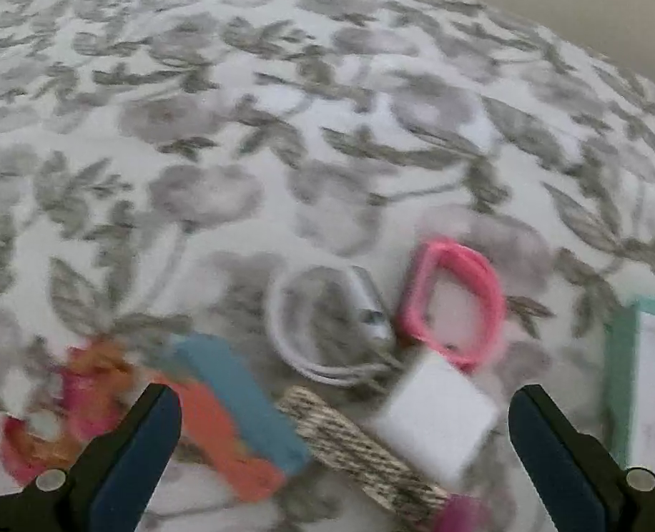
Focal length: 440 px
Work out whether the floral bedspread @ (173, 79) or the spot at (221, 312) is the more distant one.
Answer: floral bedspread @ (173, 79)
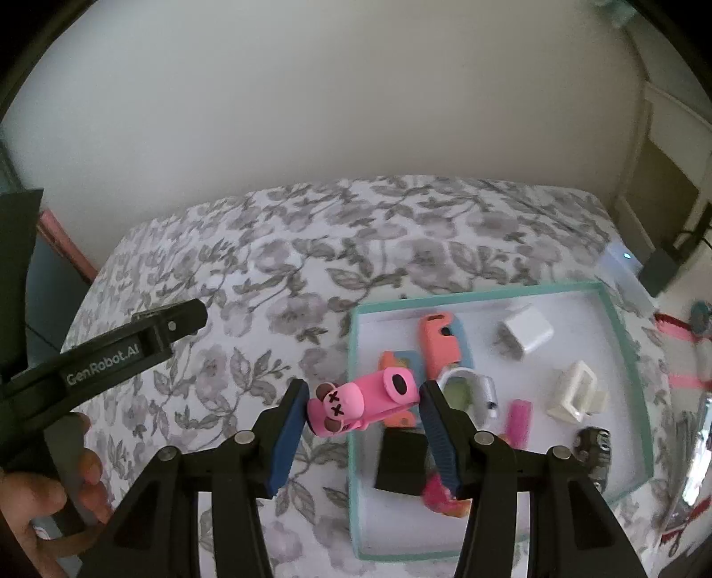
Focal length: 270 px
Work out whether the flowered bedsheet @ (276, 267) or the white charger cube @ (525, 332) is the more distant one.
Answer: flowered bedsheet
